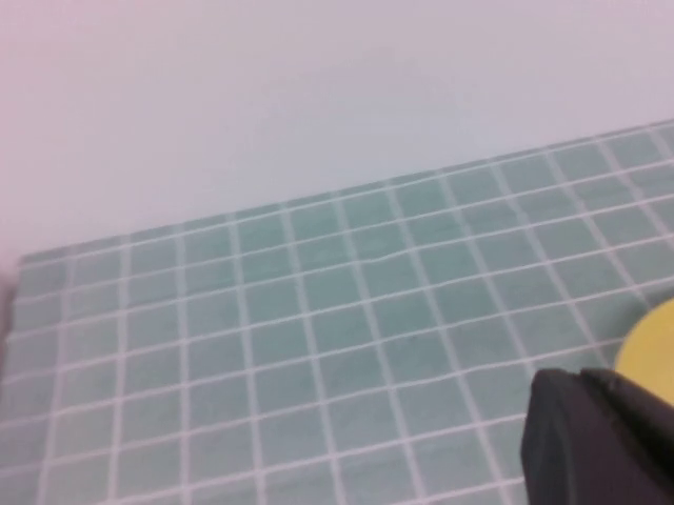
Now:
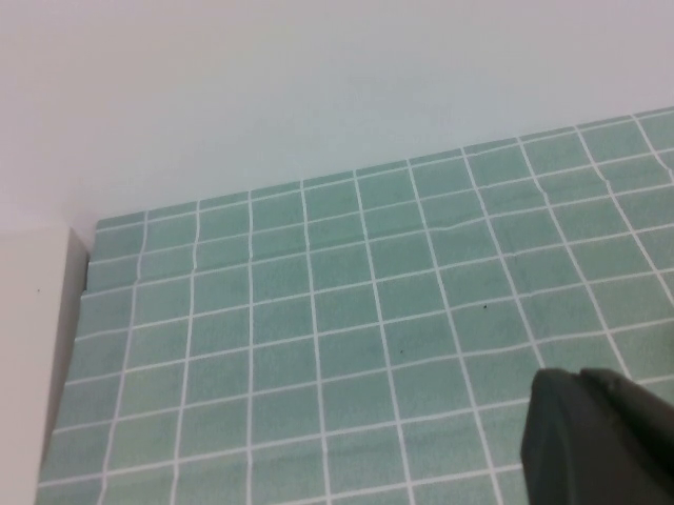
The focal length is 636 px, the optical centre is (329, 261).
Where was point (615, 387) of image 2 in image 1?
on the gripper
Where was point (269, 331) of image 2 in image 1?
[202, 366]
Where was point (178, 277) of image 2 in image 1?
[108, 312]
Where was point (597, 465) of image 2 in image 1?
on the gripper
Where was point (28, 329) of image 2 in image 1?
out of view
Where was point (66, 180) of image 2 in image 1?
out of view
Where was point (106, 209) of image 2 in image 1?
[31, 245]
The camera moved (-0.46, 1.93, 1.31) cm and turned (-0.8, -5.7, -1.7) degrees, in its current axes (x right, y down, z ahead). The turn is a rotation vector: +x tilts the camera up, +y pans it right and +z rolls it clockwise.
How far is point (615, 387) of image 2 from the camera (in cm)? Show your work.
In image 1: it moves with the camera, so can't triangulate
Depth by eye: about 10.4 cm
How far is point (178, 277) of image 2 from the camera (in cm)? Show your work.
In image 1: (108, 312)
Lens distortion: small
With the camera's turn undone = (108, 312) rotated by (0.8, 5.7, 1.7) degrees = (176, 296)
Shift in y = 296 - 277 = 19 px
Pixels from centre = 296 - 261 = 35 px
Depth = (focal length * move down - pixels from centre * move ahead) / shift = (636 * 1.93 - 35 * 1.31) / 19 = (1227.48 - 45.85) / 19 = 1181.63 / 19 = 62.2 cm
